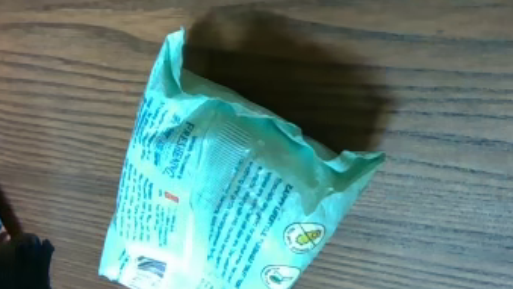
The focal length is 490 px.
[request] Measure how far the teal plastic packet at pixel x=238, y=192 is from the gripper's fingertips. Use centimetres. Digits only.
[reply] 5.1
